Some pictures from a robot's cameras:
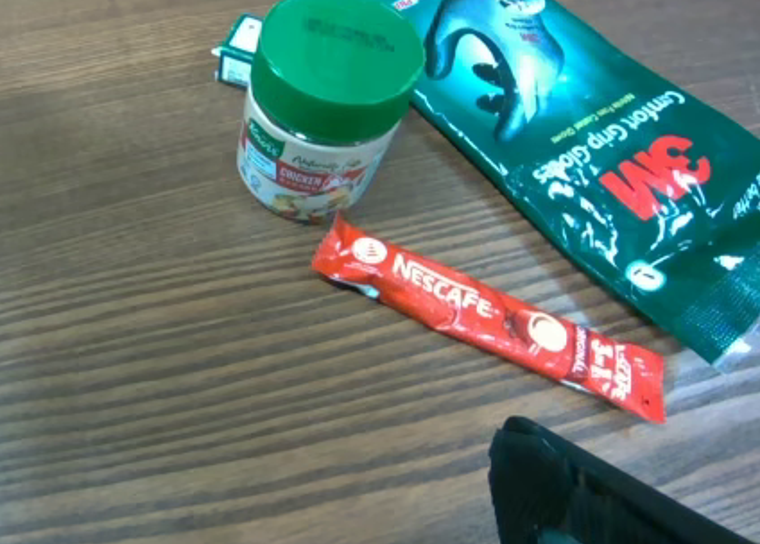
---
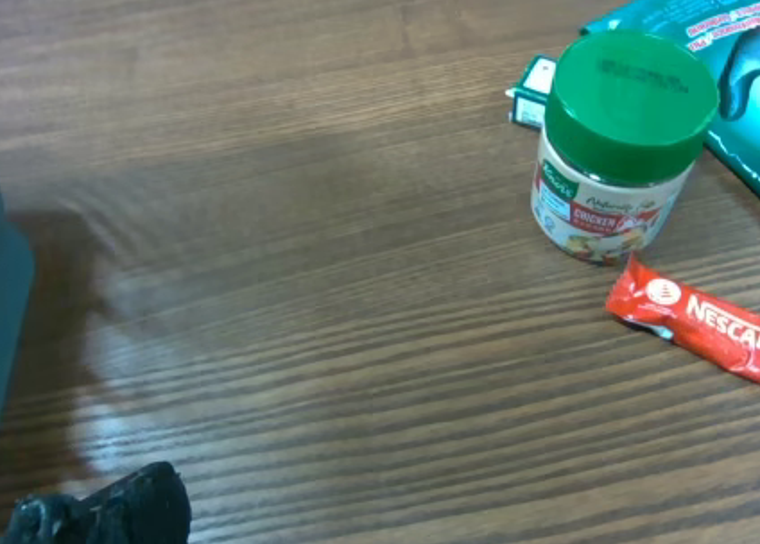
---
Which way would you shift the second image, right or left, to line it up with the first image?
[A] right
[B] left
[B]
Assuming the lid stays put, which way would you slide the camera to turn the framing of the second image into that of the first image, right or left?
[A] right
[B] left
[A]
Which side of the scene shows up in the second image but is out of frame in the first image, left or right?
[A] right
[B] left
[B]
